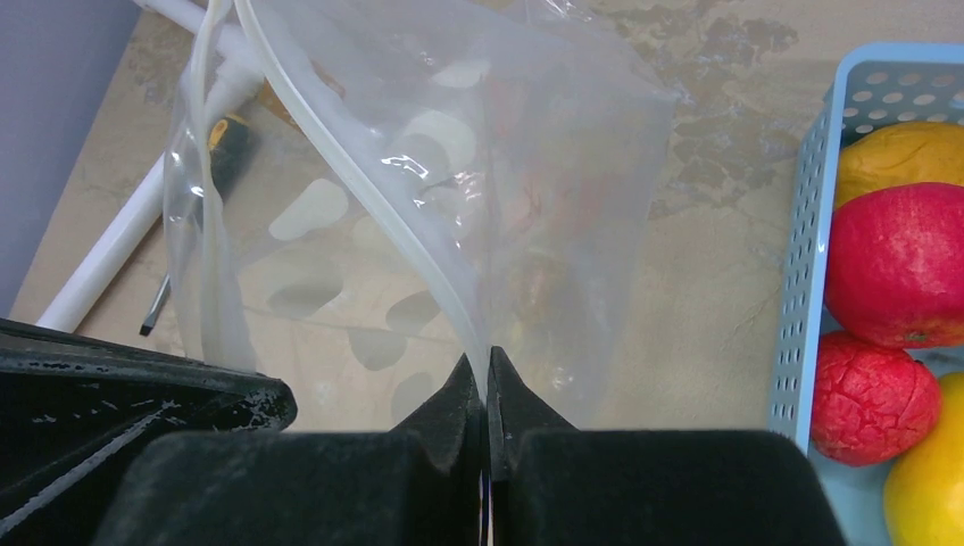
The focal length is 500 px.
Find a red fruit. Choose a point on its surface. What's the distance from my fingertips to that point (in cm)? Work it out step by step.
Where the fingertips would meet: pixel (484, 367), depth ≈ 14.8 cm
Red fruit: pixel (874, 389), depth ≈ 23.8 cm
Forward = object depth − fingertip depth = 23.8 − 14.8 = 9.0 cm
Right of the fingertips ≈ 18.9 cm
Down from the fingertips ≈ 2.7 cm
Total distance = √(forward² + right² + down²) = √(9.0² + 18.9² + 2.7²) = 21.1 cm
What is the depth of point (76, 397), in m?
0.096
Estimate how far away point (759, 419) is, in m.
0.303
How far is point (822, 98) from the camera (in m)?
0.334
